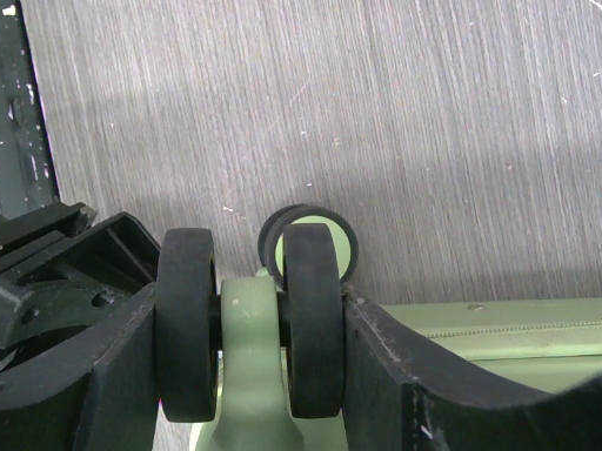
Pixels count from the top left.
The range from the camera to pixel (99,428) is 3 in.
Relative to the camera, pixel (422,266) sits at a depth of 14 in.
The picture puts pixel (561,273) at a depth of 14 in.
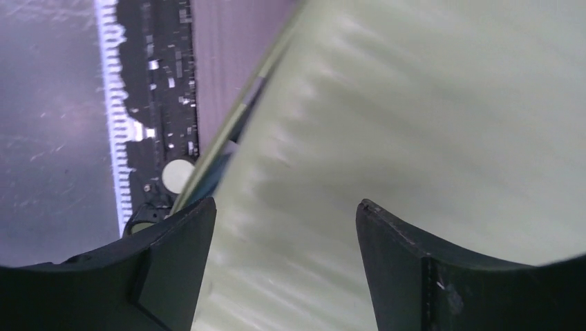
The range from the camera to pixel (224,247) is 9 in.
Relative to the camera, pixel (434,20) sits at a depth of 7 in.
The picture puts pixel (248,91) at a depth of 12 in.
